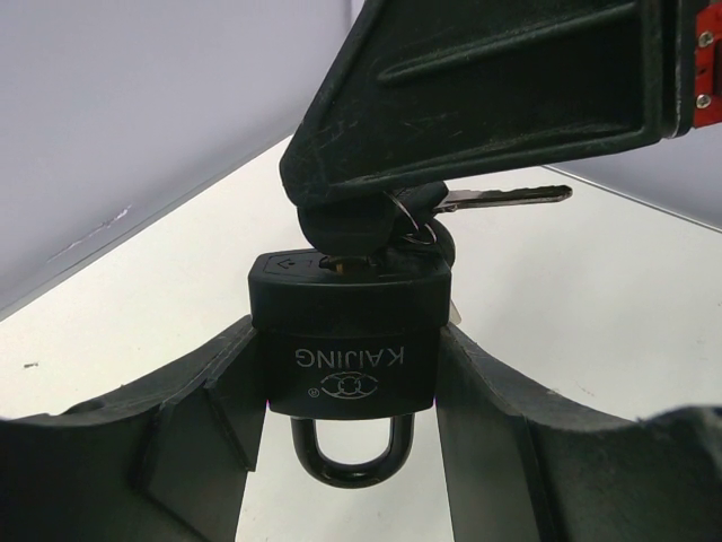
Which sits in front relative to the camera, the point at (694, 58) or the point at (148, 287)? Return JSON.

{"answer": "point at (694, 58)"}

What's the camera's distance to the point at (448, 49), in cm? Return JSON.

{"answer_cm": 9.0}

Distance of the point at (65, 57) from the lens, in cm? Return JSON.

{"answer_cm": 40.1}

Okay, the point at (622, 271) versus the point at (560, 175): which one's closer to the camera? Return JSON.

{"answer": "point at (622, 271)"}

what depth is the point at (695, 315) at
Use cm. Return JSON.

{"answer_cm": 44.1}

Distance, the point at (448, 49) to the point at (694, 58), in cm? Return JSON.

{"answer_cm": 4.3}

